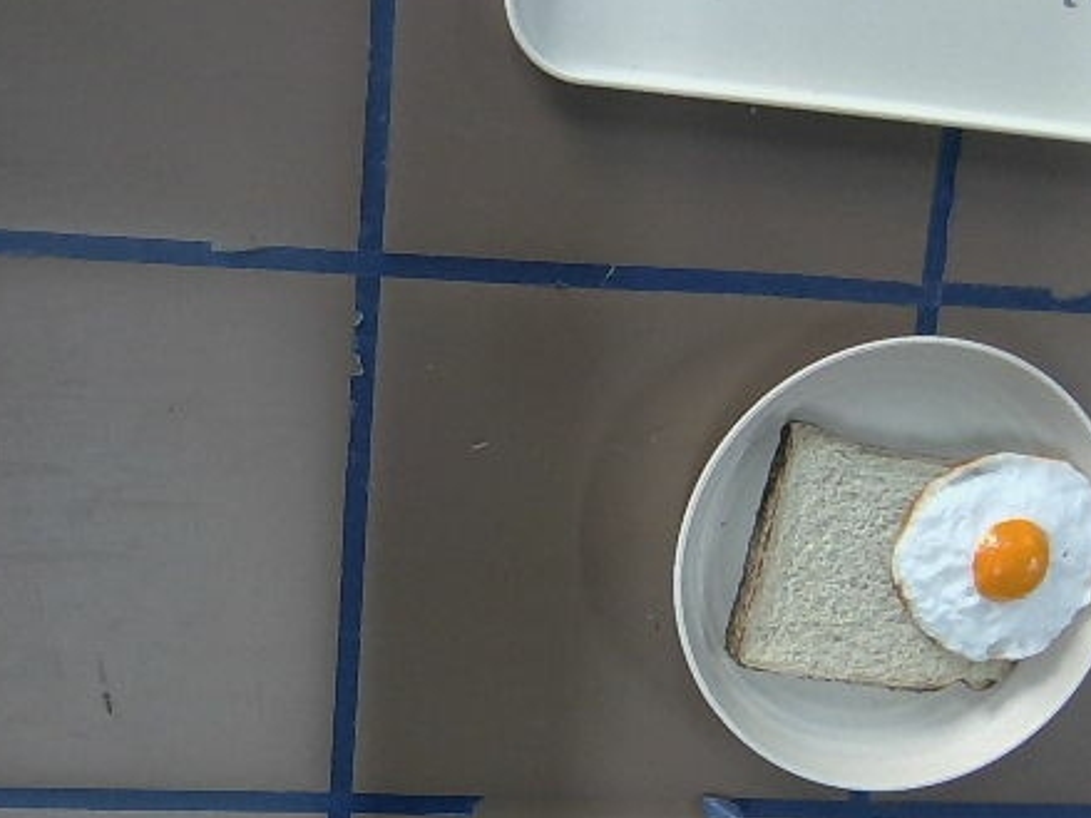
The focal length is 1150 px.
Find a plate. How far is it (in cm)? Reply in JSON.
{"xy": [948, 399], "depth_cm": 49.2}
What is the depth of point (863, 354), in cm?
47.0
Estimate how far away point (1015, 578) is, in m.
0.483
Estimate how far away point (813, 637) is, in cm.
49.6
